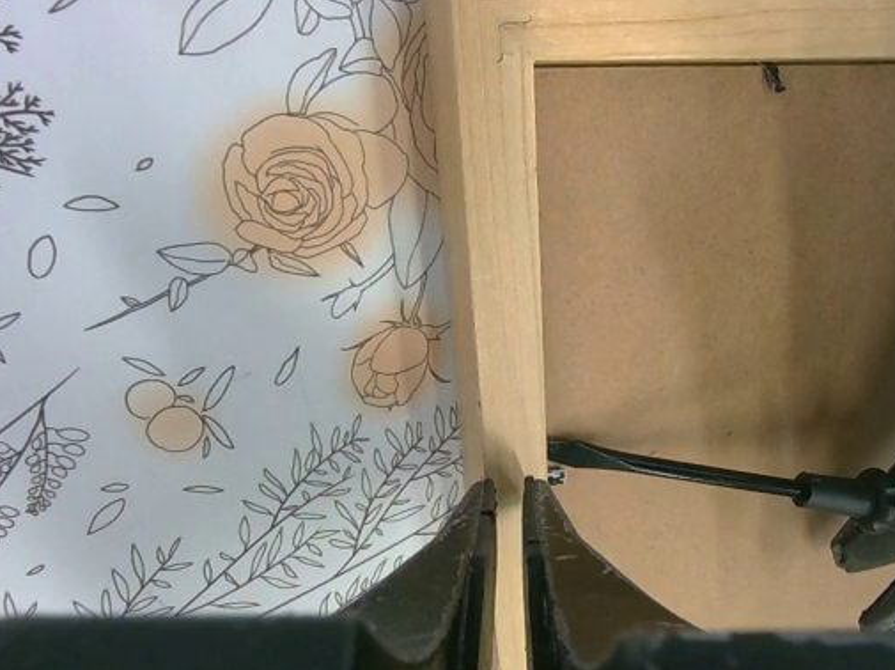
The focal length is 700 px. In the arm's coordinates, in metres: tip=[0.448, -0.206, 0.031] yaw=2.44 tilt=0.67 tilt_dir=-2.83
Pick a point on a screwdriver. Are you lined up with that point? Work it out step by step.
Screwdriver: at (883, 504)
Going straight down, the gripper lands at: (481, 473)
Gap right in the image ≈ 0.105 m
Gap up in the image ≈ -0.016 m
Image right, in the arm's axes = (cos(yaw), sin(yaw)) = (cos(2.44), sin(2.44)) = (-0.764, 0.645)
Image up, in the arm's axes = (-sin(yaw), cos(yaw)) = (-0.645, -0.764)
Move = gap right × image right + gap up × image up = 0.105 × (-0.764, 0.645) + (-0.016) × (-0.645, -0.764) = (-0.070, 0.080) m
New position = tip + move = (0.448, -0.206) + (-0.070, 0.080) = (0.378, -0.126) m
Distance to move = √((-0.070)² + 0.080²) = 0.106 m
Lined up (within 0.02 m)? 0.106 ≥ 0.02, so no
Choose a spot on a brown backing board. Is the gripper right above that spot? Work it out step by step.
Brown backing board: at (773, 264)
Going straight down, the gripper lands at: (481, 473)
Gap right in the image ≈ 0.079 m
Gap up in the image ≈ 0.046 m
Image right, in the arm's axes = (cos(yaw), sin(yaw)) = (cos(2.44), sin(2.44)) = (-0.764, 0.645)
Image up, in the arm's axes = (-sin(yaw), cos(yaw)) = (-0.645, -0.764)
Move = gap right × image right + gap up × image up = 0.079 × (-0.764, 0.645) + 0.046 × (-0.645, -0.764) = (-0.090, 0.016) m
New position = tip + move = (0.448, -0.206) + (-0.090, 0.016) = (0.358, -0.190) m
Distance to move = √((-0.090)² + 0.016²) = 0.091 m
Lined up (within 0.02 m)? 0.091 ≥ 0.02, so no
